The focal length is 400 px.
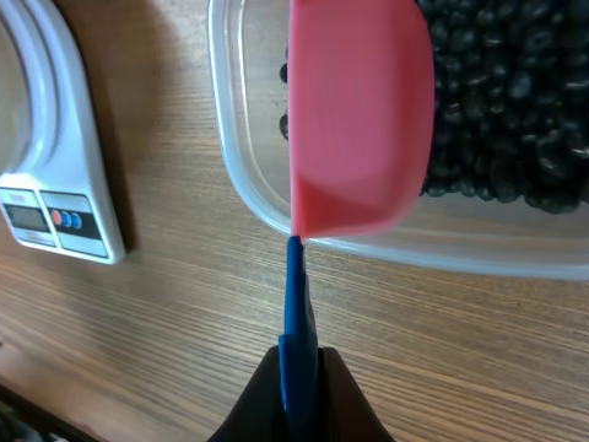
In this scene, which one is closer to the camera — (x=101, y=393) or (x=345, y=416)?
(x=345, y=416)

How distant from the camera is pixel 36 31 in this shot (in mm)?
264

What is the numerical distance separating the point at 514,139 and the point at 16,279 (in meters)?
0.517

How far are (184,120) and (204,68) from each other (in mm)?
38

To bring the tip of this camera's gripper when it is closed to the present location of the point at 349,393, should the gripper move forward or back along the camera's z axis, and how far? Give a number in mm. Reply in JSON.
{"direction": "back", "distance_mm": 25}

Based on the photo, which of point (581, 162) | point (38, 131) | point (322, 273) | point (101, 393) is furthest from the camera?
point (101, 393)

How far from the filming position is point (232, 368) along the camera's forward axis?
314mm

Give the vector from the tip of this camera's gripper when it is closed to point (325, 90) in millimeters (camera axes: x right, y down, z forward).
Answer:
(6, -68, 8)

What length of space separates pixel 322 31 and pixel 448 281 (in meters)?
0.149

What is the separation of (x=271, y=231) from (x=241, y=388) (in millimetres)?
144

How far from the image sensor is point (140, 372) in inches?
15.18

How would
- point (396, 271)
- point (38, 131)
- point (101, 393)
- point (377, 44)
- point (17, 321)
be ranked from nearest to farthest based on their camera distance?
point (377, 44)
point (396, 271)
point (38, 131)
point (101, 393)
point (17, 321)

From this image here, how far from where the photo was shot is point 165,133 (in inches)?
10.78

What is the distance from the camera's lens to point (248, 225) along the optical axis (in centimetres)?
26.1

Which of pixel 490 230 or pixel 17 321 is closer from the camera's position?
pixel 490 230

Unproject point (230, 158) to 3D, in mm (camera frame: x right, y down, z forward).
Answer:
(-25, -24, 157)

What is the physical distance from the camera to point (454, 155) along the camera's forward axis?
15.9 centimetres

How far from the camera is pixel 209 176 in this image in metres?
0.266

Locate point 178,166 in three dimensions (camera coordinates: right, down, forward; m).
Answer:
(-0.080, -0.038, 0.277)

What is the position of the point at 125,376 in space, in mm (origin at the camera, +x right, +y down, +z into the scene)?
(-169, 156, 402)

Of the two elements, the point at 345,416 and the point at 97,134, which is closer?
the point at 345,416

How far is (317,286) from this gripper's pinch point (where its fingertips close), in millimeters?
154

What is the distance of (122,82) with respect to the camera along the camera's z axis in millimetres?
280

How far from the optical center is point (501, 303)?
0.637 ft

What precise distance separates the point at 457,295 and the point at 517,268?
3.64 inches

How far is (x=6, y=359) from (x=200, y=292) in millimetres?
427

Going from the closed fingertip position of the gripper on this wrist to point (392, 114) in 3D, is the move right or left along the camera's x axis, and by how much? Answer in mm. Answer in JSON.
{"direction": "right", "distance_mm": 23}
